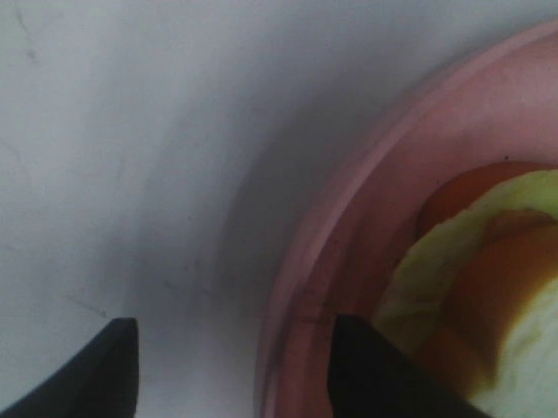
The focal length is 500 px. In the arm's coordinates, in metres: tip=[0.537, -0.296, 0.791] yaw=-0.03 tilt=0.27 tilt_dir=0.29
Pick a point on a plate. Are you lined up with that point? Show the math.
Plate: at (316, 284)
Going straight down, the gripper lands at: (204, 296)
Error right in the image ~ 0.025 m
Error up in the image ~ 0.012 m
Image right, in the arm's axes = (cos(yaw), sin(yaw)) = (cos(-0.03), sin(-0.03)) = (1.000, -0.030)
Image up, in the arm's axes = (-sin(yaw), cos(yaw)) = (0.030, 1.000)
Move = error right * image right + error up * image up = 0.025 * (1.000, -0.030) + 0.012 * (0.030, 1.000) = (0.025, 0.011) m
Target = tip + move = (0.537, -0.296) + (0.025, 0.011) = (0.562, -0.285) m
Distance to move = sqrt(0.025**2 + 0.011**2) = 0.027 m
Lined up (within 0.02 m)? 0.027 >= 0.02, so no
